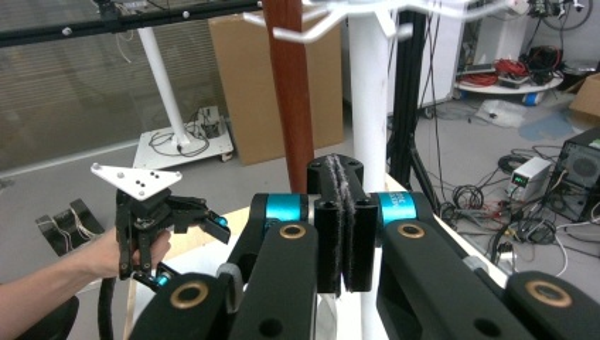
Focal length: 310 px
Estimate how far the rack post at (368, 91) lies from pixel (554, 46) in the physical scene.
(A) 1.64 m
(B) 3.40 m
(C) 2.36 m
=> B
From pixel (579, 77), how far is pixel (246, 46)?
(A) 4.86 m
(B) 2.57 m
=> B
What's the depth to the rack post at (368, 91)?
(A) 0.46 m
(B) 0.16 m
(C) 0.09 m
(D) 0.27 m
=> B
Tell me the distance between the camera and pixel (487, 216).
(A) 1.44 m
(B) 2.17 m
(C) 3.28 m
=> A
How far is pixel (498, 17) from me, looking through this camera?
(A) 4.84 m
(B) 6.93 m
(C) 3.38 m
(D) 2.36 m
=> D
